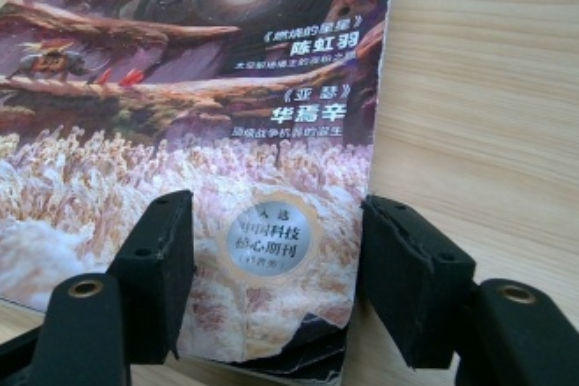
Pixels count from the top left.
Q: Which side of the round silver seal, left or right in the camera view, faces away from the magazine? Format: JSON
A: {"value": "right"}
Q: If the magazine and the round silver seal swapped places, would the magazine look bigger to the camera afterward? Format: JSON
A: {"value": "yes"}
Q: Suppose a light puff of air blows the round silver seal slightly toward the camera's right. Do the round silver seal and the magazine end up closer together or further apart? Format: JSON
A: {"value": "further apart"}
